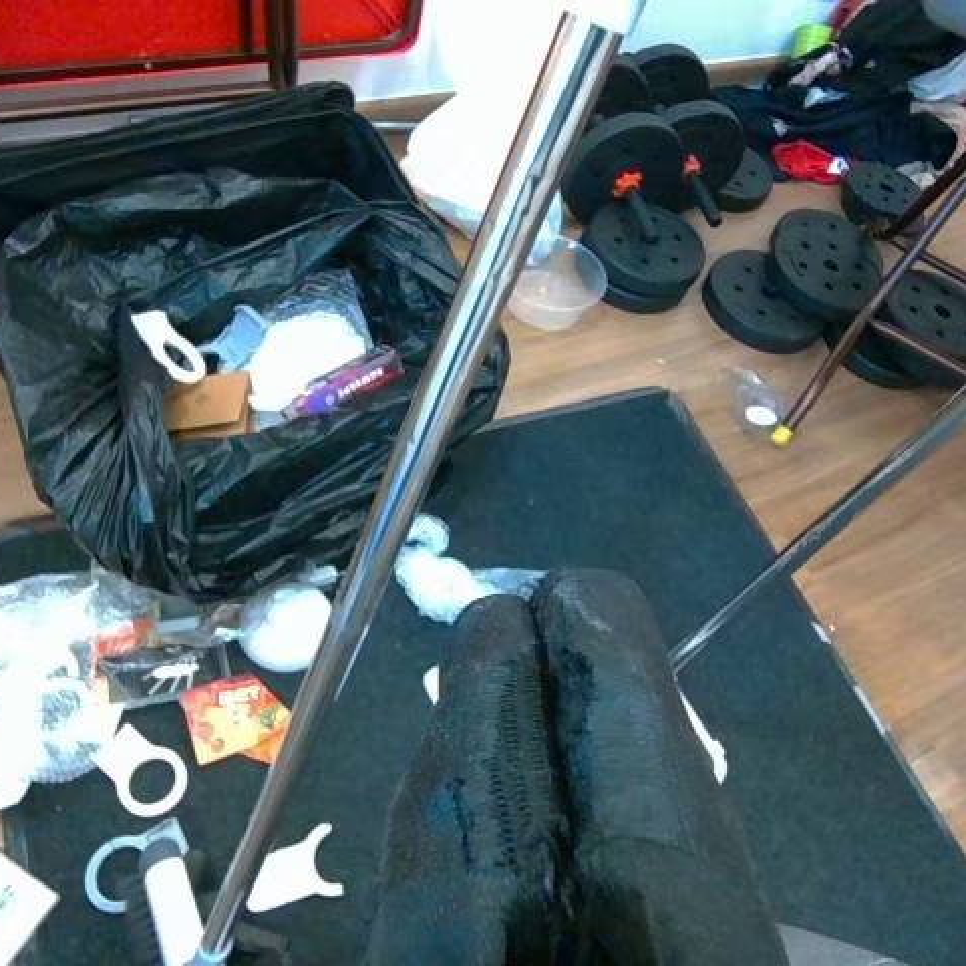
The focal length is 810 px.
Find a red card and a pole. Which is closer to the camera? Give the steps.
Red card: at (222, 707), depth ≈ 75.6 cm
Pole: at (423, 425), depth ≈ 21.1 cm
Comparison: 21.1 < 75.6
Closer to the camera: pole
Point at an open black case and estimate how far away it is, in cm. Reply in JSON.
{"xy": [141, 129], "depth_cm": 75.6}
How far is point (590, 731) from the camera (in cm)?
7.1
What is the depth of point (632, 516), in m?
1.004
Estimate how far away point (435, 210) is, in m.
1.172
